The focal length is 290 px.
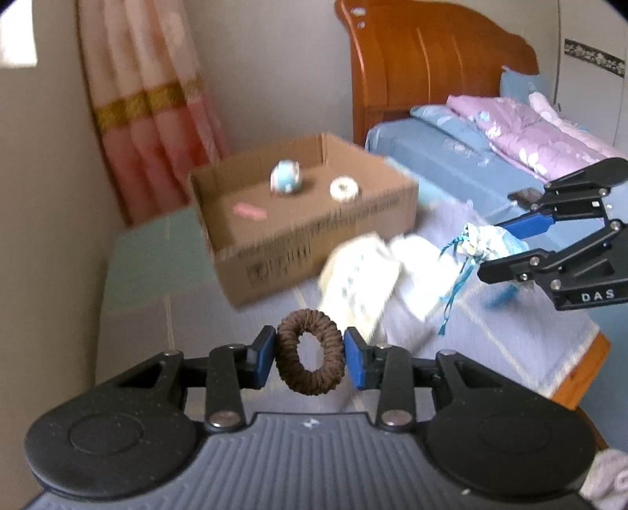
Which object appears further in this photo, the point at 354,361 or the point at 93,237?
the point at 93,237

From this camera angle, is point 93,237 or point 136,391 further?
point 93,237

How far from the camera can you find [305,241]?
297 mm

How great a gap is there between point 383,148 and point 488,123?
17.11 inches

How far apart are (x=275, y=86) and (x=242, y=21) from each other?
0.32 m

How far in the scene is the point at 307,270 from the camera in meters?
0.32

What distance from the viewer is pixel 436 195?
452 mm

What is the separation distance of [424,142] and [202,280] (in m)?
0.93

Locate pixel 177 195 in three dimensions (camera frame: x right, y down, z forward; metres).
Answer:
(-0.350, -0.180, 0.700)

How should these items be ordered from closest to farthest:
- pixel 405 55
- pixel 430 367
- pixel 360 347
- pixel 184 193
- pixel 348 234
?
pixel 430 367 < pixel 360 347 < pixel 348 234 < pixel 184 193 < pixel 405 55

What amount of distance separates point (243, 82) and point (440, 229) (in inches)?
38.44

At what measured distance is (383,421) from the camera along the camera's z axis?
5.9cm

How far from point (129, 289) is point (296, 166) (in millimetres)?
306

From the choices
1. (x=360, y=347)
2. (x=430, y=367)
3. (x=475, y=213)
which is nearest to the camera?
(x=430, y=367)

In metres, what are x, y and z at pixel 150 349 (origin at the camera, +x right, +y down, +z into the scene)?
(-0.174, 0.094, 0.277)

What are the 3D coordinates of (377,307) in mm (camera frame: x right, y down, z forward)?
(63, 41, 265)

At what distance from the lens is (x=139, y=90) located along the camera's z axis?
20.33 inches

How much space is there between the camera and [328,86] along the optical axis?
110.8 cm

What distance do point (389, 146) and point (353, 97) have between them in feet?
0.98

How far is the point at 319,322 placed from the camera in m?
0.14

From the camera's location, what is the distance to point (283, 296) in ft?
1.05

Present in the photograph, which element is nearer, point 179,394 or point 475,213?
point 179,394

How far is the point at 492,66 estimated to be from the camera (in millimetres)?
1127
